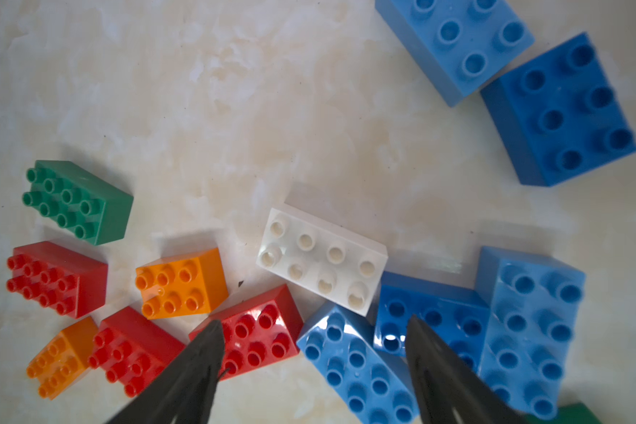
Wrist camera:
How must the light blue brick at pixel x=462, y=33 translate in the camera frame (left/right, up/down, forward/back) to arrive where the orange brick at pixel x=181, y=283 is? [cm] Positive means right and down and forward.
[-14.5, 11.4, 4.3]
Which is true of the light blue brick at pixel x=462, y=33 compared with the green brick at pixel x=90, y=208: it is farther from the camera, or it is closer to the camera?
closer
In the picture, would the light blue brick at pixel x=462, y=33 be moved right or left to get to the green brick at pixel x=90, y=208?
left
Image-space vertical direction of the light blue brick at pixel x=462, y=33 relative to the green brick at pixel x=90, y=208: up or down?
up
